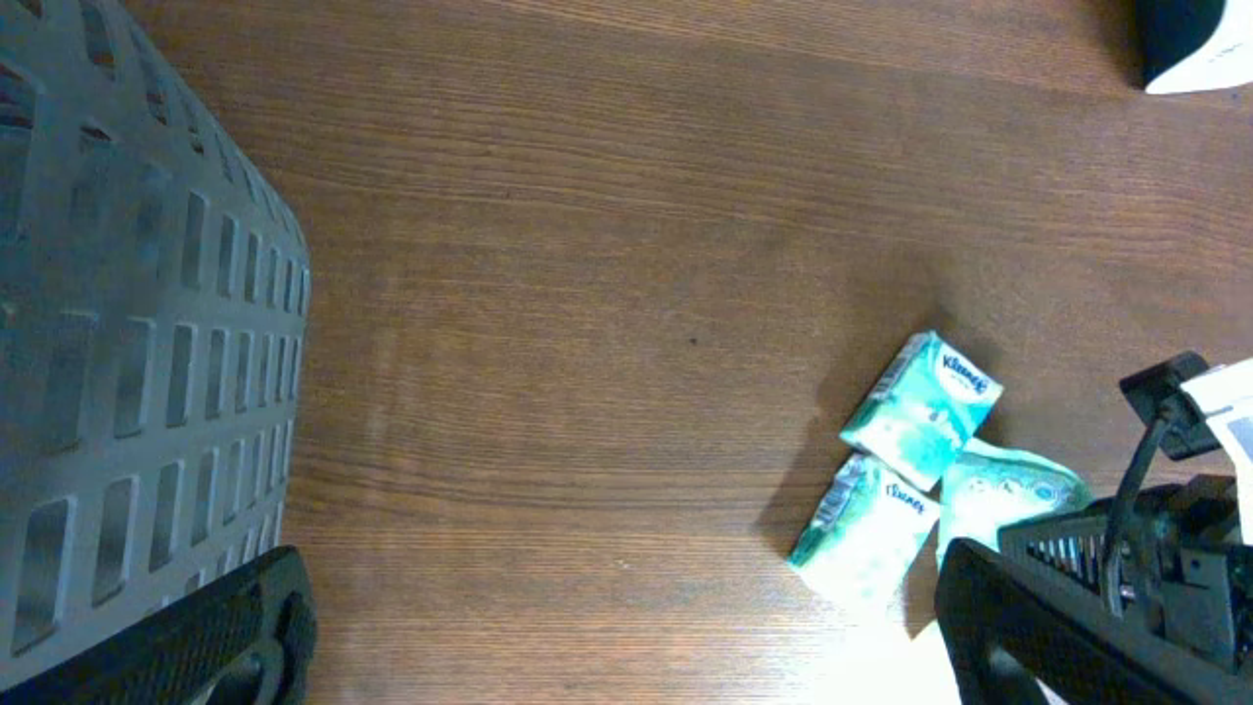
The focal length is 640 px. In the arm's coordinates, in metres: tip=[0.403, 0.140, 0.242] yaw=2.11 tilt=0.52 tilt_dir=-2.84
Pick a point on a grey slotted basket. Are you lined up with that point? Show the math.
Grey slotted basket: at (153, 253)
Spot straight below the gripper: (564, 438)
Offset right in the image ≈ -0.104 m
Offset up in the image ≈ 0.059 m
Image right, in the arm's axes = (cos(yaw), sin(yaw)) = (cos(2.11), sin(2.11)) = (-0.513, 0.858)
Image up, in the arm's axes = (-sin(yaw), cos(yaw)) = (-0.858, -0.513)
Move = offset right × image right + offset up × image up = -0.104 × (-0.513, 0.858) + 0.059 × (-0.858, -0.513) = (0.003, -0.119) m
Target = tip + move = (0.403, 0.140) + (0.003, -0.119) = (0.406, 0.021) m
Length of the move = √(0.003² + (-0.119)²) = 0.119 m
Lined up (within 0.02 m)? 0.119 ≥ 0.02, so no
